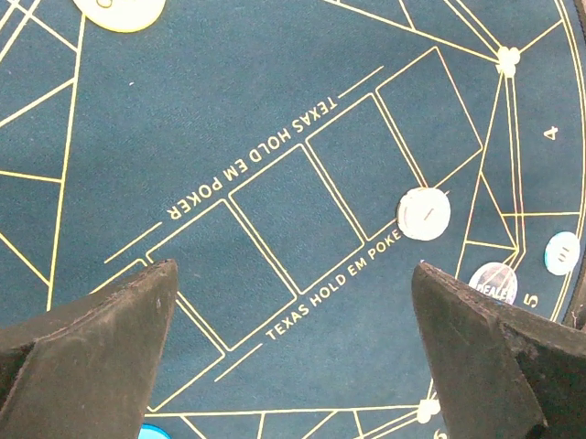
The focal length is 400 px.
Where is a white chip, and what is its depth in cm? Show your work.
Position in the image: (422, 213)
Edge pixels: (423, 187), (423, 240)
Apparent size = 240 - 187 = 53 px
True size ~ 4.1 cm
Distance from the camera = focal length * true size / apparent size = 400 * 4.1 / 53 = 30.9 cm
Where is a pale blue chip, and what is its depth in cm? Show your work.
Position in the image: (561, 253)
Edge pixels: (562, 231), (562, 275)
Apparent size = 275 - 231 = 44 px
True size ~ 4.1 cm
Distance from the camera = focal length * true size / apparent size = 400 * 4.1 / 44 = 37.3 cm
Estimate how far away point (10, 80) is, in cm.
20.6
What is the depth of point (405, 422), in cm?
33.4
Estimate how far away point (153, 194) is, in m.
0.239
